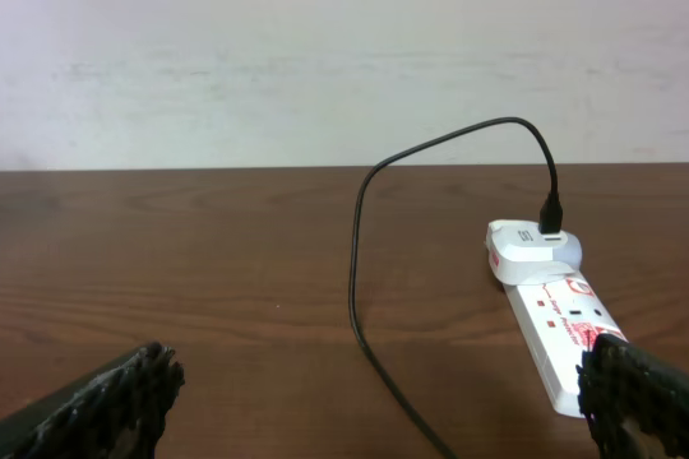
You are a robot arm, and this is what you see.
For the fingers to line up with the black plug, the hand should shift 14.6cm to the right.
The black plug has a depth from the camera of 33.7cm.
The white adapter at column 533, row 259 is located 26.6cm from the end effector's fingertips.
